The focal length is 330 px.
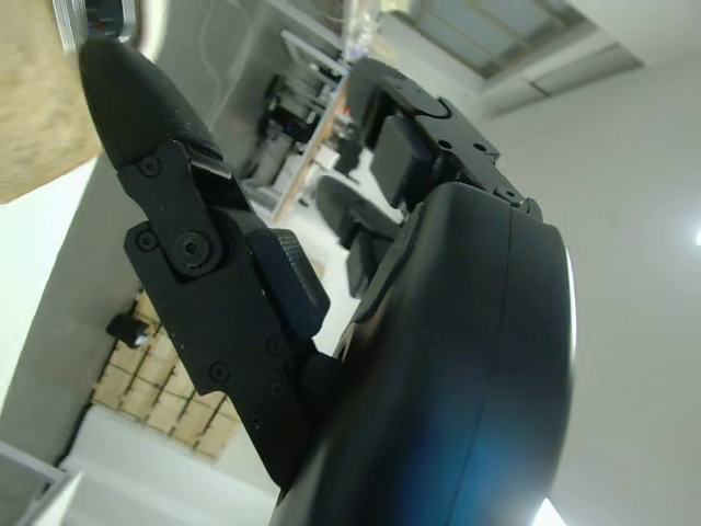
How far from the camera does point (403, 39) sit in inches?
151.35

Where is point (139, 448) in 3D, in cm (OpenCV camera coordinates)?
(-148.4, 139.5, 240.9)

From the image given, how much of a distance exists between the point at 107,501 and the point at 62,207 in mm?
3059

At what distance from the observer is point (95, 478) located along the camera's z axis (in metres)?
2.39

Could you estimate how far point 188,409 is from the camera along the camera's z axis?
2391 mm

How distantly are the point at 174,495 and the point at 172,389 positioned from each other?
854 millimetres

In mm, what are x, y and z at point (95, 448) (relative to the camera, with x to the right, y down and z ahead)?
(-1802, 1392, 2387)

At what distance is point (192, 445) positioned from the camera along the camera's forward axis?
2.42 meters

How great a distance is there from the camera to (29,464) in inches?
43.90

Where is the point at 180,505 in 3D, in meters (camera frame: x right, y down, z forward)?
(-1.220, 1.868, 2.471)

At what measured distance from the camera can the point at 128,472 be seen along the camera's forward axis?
2415 millimetres

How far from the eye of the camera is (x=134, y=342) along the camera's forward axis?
219.9 cm

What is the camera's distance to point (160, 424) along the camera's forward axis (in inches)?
93.63

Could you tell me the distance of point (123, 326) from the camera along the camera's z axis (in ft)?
7.27
